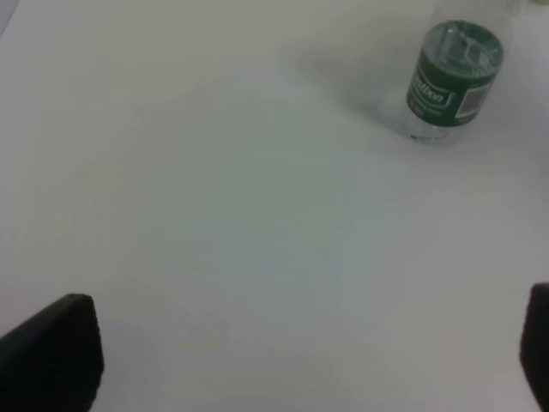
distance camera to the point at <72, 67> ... 19 inches
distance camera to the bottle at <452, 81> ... 14 inches
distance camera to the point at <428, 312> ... 13 inches
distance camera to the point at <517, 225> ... 15 inches
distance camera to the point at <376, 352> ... 12 inches
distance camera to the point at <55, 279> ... 13 inches
